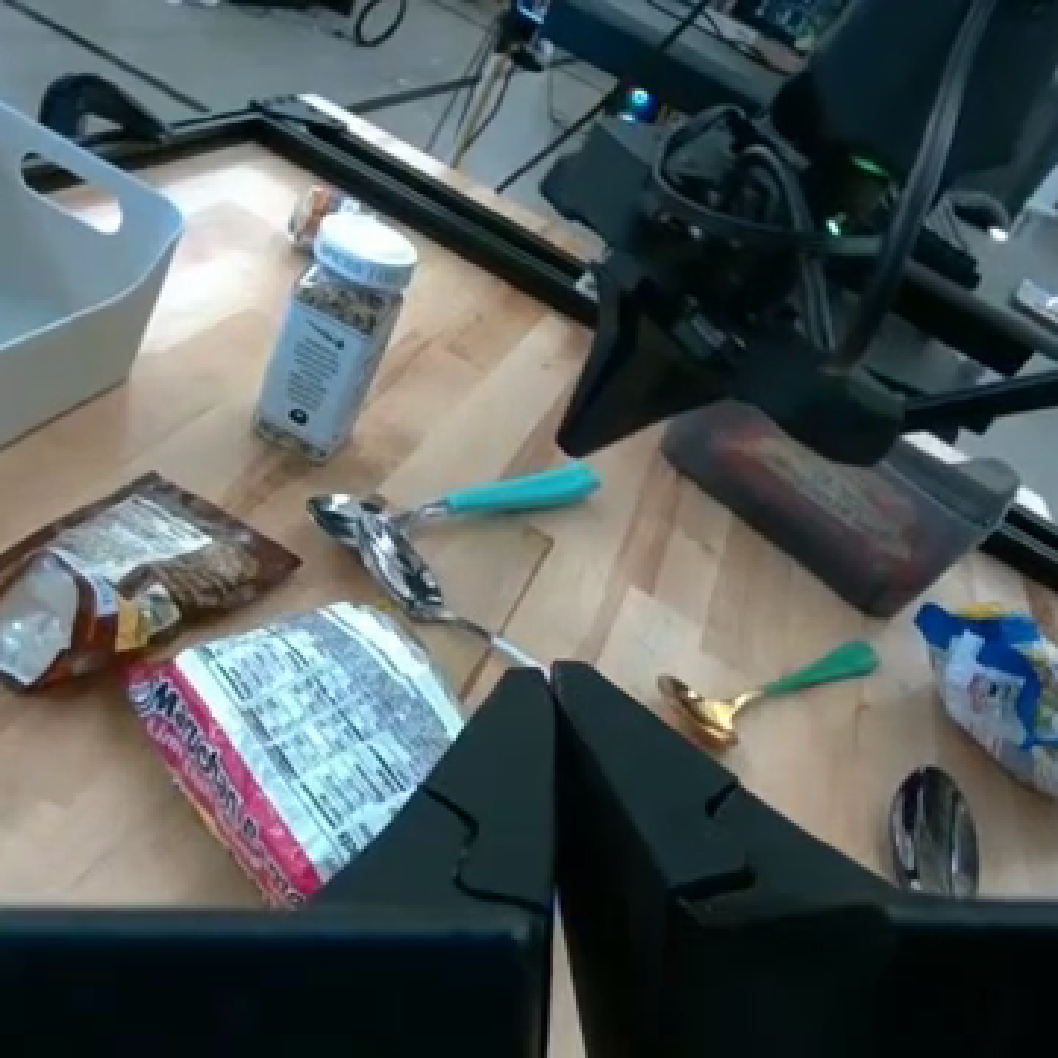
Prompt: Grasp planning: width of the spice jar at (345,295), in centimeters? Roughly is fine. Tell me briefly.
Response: 5 cm, roughly.

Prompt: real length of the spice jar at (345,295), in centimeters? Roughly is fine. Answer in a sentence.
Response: My estimate is 11 cm.

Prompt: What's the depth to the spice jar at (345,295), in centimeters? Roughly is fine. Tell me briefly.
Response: 41 cm from the camera.

